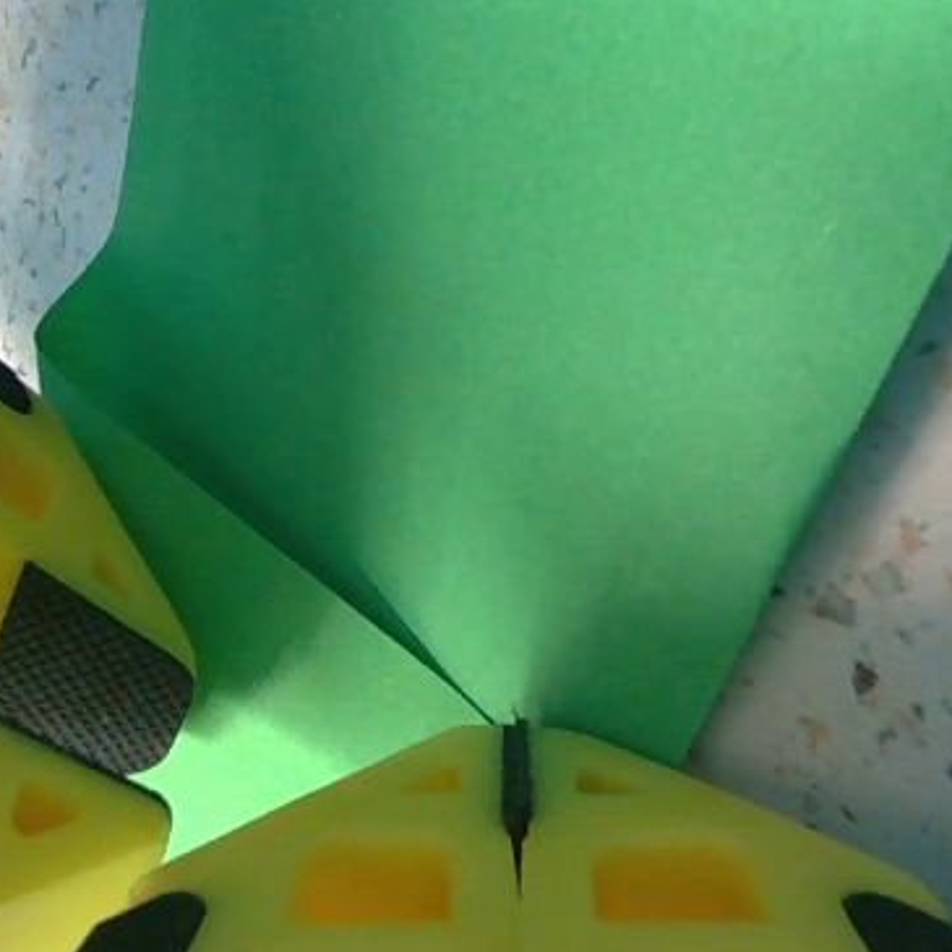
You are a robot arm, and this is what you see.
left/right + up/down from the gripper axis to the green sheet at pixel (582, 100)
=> You'd move 0.005m to the right and 0.057m up.
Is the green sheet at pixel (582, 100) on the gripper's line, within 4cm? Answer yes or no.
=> no
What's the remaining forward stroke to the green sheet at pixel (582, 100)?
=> Still 0.019m.
